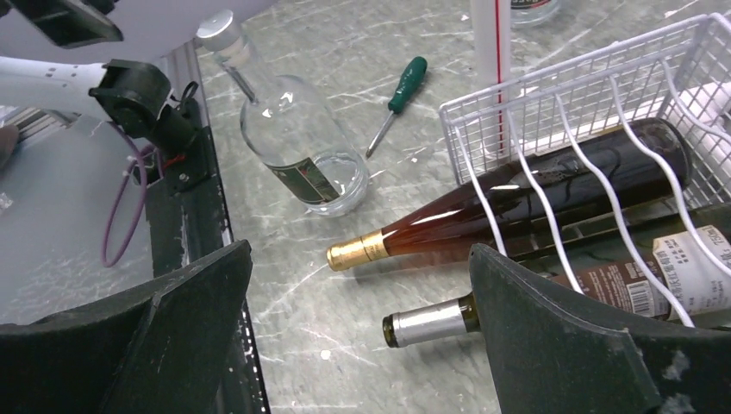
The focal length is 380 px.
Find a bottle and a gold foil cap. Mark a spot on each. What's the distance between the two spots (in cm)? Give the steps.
Bottle: at (293, 134), depth ≈ 34.7 cm
Gold foil cap: at (361, 250), depth ≈ 37.1 cm
Difference across the image ≈ 12.7 cm
Depth difference = 37.1 − 34.7 = 2.4 cm
Total distance = √(difference across the image² + depth difference²) = √(12.7² + 2.4²) = 12.9 cm
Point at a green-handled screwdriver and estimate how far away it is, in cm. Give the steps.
Position in the image: (412, 77)
Edge pixels: (380, 141), (422, 57)
Size in the image = √((422 − 380)² + (141 − 57)²) = 94 px
Physical size ≈ 12.9 cm
Distance = focal length × physical size ÷ size in the image = 380 × 12.9 ÷ 94 = 52.1 cm
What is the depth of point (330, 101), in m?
0.560
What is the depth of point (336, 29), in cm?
64.2
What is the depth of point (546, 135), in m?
0.384
